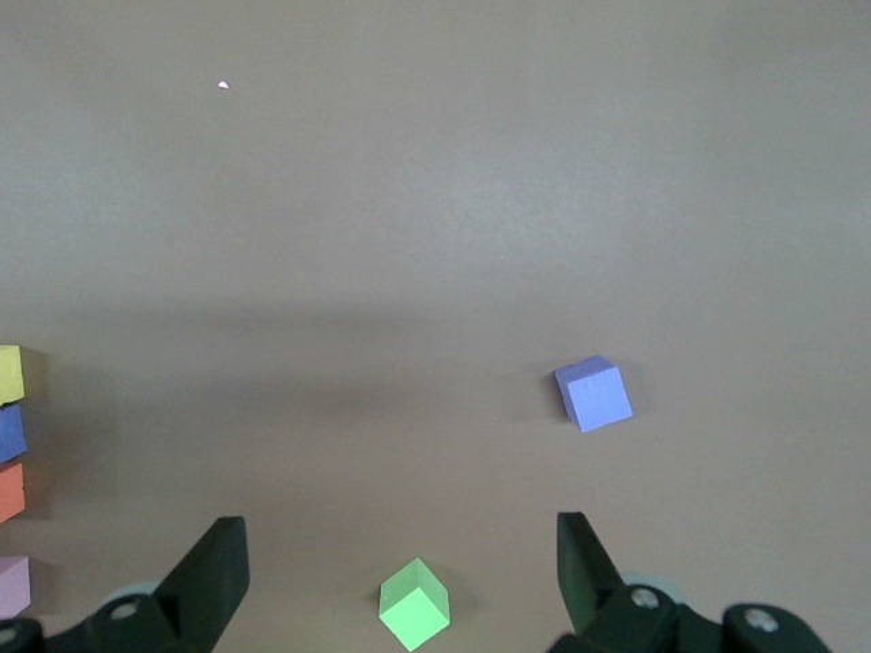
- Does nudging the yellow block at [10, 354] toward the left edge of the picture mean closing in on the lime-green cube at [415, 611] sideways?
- no
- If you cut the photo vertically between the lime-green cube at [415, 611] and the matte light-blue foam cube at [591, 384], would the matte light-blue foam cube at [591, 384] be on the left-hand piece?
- no
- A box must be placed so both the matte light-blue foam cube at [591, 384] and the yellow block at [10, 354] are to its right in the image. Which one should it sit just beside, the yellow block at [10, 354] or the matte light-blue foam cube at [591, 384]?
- the yellow block
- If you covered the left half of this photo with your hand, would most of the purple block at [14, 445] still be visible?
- no
